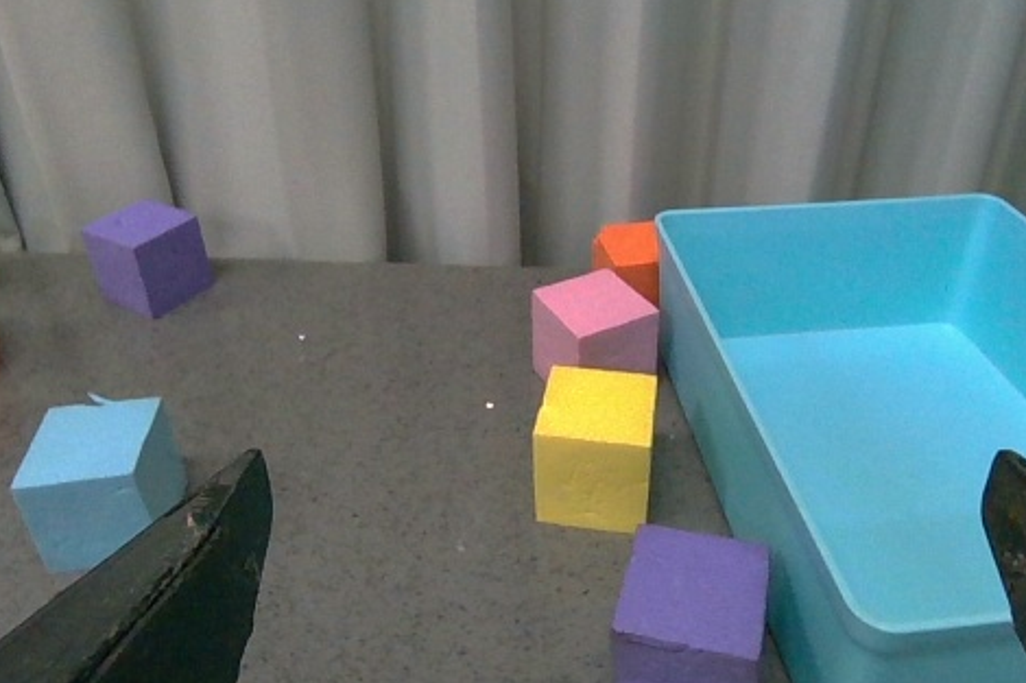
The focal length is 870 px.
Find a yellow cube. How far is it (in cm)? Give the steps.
Pixel: (581, 411)
Edge pixels: (586, 528), (598, 369)
Size in the image = sqrt((598 - 586)**2 + (528 - 369)**2) = 159 px
Physical size ~ 8.2 cm
Depth = focal length * physical size / size in the image = 870 * 8.2 / 159 = 44.9 cm
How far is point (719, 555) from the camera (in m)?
0.360
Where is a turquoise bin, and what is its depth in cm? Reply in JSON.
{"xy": [800, 660], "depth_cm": 35.4}
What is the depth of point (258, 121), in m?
0.654
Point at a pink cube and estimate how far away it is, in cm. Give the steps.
Pixel: (592, 324)
Edge pixels: (531, 327), (657, 319)
Size in the image = sqrt((657 - 531)**2 + (327 - 319)**2) = 126 px
Physical size ~ 8.0 cm
Depth = focal length * physical size / size in the image = 870 * 8.0 / 126 = 55.2 cm
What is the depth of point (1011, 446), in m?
0.500
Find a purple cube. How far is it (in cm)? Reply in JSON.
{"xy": [693, 627], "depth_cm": 33.2}
